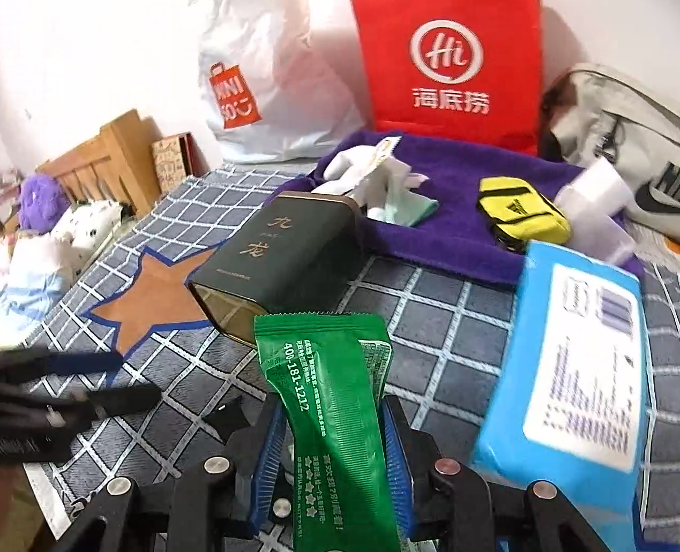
How far is the point at (606, 389) to the point at (216, 69), in meters?
0.52 m
Using depth, how far is the point at (521, 362) from the point at (364, 401), in meters?
0.08 m
How far into the scene is the point at (521, 362), counting from the camera, in meters?
0.14 m
what depth is the point at (606, 389) at
Use meters.
0.11 m
Depth check: is the point at (510, 347) in front of the point at (532, 478) from the camera's point of view?
no
which one is more distant the point at (216, 69) or the point at (364, 401)
the point at (216, 69)
How far into the scene is the point at (299, 434), counting from the camera, in meters?
0.10 m
Give me the direct distance from the point at (299, 434) to the point at (532, 478). Use meters.
0.10 m
